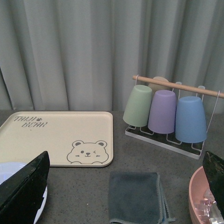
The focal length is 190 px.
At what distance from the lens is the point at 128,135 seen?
23.91 inches

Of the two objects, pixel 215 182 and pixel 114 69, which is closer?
pixel 215 182

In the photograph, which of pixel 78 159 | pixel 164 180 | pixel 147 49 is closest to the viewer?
pixel 164 180

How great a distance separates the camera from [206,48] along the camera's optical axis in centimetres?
63.4

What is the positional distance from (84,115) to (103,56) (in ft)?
0.75

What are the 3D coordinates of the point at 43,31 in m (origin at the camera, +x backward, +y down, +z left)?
(-0.588, -0.256, 0.220)

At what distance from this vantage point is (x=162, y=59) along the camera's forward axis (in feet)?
2.17

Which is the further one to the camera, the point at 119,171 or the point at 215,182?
the point at 119,171

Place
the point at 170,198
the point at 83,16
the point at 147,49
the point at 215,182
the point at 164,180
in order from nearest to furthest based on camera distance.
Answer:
the point at 215,182, the point at 170,198, the point at 164,180, the point at 83,16, the point at 147,49

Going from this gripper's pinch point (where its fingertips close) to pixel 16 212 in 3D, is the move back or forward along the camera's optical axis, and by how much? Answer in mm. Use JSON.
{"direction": "back", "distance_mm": 31}

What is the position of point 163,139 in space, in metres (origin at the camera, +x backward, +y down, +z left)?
(-0.576, 0.084, -0.160)

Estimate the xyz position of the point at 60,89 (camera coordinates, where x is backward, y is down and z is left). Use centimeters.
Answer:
(-70.1, -8.6, 19.8)

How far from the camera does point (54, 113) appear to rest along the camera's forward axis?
2.367 feet

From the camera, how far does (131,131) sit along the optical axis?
61.5cm

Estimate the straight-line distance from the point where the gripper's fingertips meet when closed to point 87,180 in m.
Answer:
0.38

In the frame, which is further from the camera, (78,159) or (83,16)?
(83,16)

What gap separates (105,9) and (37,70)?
0.30m

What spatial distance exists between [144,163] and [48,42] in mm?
484

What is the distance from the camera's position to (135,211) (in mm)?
371

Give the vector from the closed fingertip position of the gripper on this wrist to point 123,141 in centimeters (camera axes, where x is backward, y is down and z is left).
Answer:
(-47.8, 7.0, -3.0)

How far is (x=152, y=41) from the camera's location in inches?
25.79

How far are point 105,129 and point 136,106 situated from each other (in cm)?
15.6

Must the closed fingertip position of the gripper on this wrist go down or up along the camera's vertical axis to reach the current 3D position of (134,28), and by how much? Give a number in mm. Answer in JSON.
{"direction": "up", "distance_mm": 293}

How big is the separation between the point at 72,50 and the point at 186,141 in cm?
46.3

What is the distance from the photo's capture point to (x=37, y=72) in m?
0.66

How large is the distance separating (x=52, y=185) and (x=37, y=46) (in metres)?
0.44

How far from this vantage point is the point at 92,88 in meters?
0.70
